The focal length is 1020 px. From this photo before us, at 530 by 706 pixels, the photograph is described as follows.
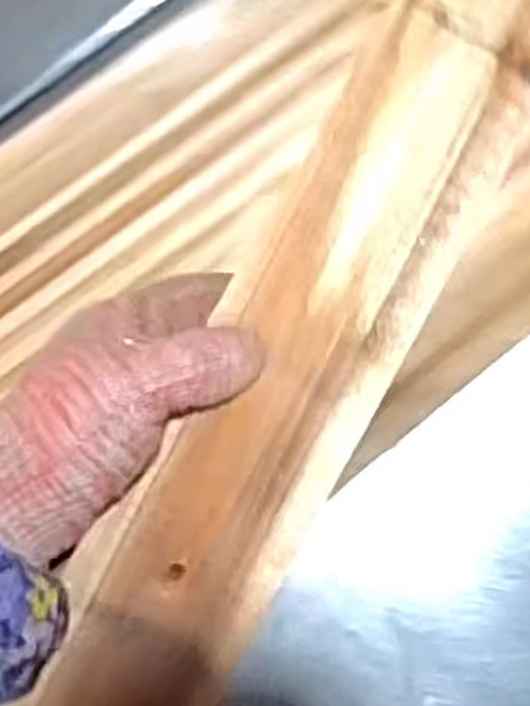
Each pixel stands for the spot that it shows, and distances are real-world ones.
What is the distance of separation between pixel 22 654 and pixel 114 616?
52 millimetres

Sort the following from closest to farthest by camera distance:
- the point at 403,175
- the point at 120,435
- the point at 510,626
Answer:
the point at 120,435 → the point at 403,175 → the point at 510,626

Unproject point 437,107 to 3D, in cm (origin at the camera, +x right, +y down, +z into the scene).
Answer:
(7.4, -10.5, 42.5)

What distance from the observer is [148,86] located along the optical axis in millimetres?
593

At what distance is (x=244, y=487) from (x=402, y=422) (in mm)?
192

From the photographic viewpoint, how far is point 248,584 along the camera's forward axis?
16.66 inches

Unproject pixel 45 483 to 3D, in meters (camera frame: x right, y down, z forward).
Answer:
(-0.078, 0.046, 0.380)

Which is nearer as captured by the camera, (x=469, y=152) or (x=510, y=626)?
(x=469, y=152)

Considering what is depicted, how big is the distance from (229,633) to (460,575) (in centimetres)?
21.1

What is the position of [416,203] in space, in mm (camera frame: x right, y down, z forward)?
(65, -64, 424)

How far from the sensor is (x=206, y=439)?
0.419 metres

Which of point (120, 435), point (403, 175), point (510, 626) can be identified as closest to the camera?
point (120, 435)

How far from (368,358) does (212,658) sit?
0.445 ft

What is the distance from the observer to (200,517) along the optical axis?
0.420m

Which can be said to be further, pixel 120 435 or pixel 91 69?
pixel 91 69

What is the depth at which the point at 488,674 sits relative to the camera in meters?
0.575

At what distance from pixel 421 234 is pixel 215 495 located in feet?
0.452

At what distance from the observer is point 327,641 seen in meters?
0.587

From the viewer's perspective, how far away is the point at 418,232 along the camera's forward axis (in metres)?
0.425

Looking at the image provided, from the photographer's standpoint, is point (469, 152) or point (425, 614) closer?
point (469, 152)

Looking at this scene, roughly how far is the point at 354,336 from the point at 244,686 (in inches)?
10.06

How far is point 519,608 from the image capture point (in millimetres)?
579

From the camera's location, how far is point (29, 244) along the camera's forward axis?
561 mm
